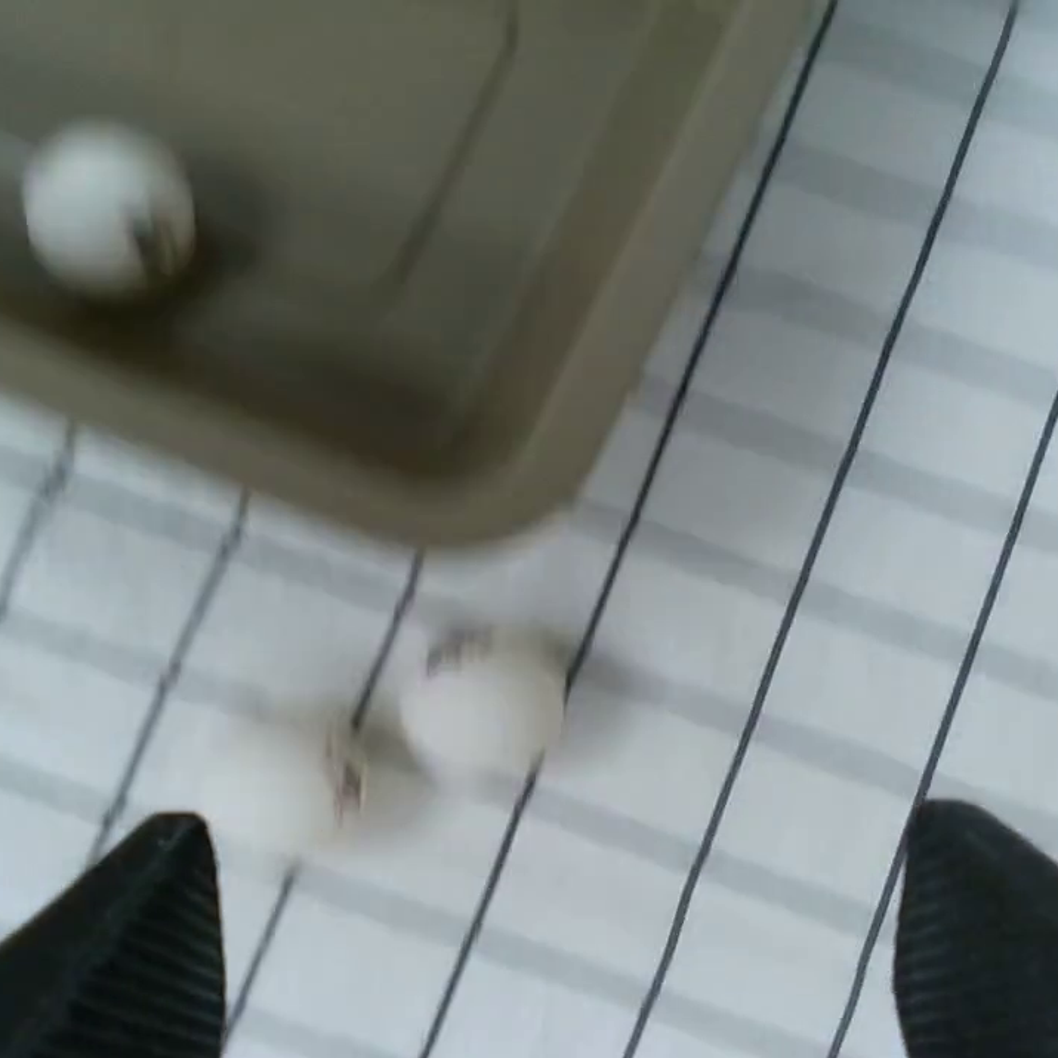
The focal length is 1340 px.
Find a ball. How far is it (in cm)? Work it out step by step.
Pixel: (104, 182)
Edge pixels: (25, 221), (192, 200)
Span in the image = √((192 - 25)² + (221 - 200)²) = 168 px
Real span ≈ 4.1 cm
Distance = focal length · real span / span in the image = 1340 · 4.1 / 168 = 32.7 cm
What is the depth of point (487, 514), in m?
0.269
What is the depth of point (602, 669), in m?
0.354
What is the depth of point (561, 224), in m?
0.367
